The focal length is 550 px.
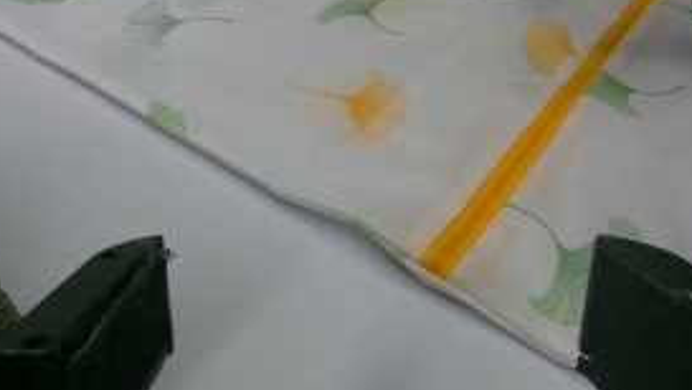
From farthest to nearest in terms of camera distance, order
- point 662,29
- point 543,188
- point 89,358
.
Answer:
point 662,29 → point 543,188 → point 89,358

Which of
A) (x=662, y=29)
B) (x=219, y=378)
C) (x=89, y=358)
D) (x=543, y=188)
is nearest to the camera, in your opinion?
(x=89, y=358)

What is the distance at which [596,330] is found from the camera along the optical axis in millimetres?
90

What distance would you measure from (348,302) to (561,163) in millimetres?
134

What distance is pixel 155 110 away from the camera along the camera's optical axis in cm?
26.2

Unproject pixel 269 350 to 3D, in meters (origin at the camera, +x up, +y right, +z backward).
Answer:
(-0.050, -0.025, -0.175)

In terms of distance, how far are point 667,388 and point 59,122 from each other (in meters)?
0.254

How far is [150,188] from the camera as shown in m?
0.224

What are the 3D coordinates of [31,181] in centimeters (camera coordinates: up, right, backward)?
(0.6, -12.7, -22.0)

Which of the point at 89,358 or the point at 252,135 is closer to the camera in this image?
the point at 89,358

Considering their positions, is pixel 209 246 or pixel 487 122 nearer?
pixel 209 246

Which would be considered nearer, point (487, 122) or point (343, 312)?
point (343, 312)

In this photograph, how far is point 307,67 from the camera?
305 millimetres

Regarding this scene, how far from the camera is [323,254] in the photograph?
0.679ft

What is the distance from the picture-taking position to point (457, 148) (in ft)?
0.863

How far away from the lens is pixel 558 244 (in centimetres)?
22.3

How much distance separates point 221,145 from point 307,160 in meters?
0.039

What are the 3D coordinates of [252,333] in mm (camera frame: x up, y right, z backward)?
(-46, -31, -179)

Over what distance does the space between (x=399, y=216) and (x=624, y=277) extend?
0.471 ft

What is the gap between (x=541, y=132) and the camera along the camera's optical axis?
278mm

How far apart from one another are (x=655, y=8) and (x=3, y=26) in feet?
1.377

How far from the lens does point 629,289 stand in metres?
0.083

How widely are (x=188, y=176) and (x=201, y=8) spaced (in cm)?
15.6
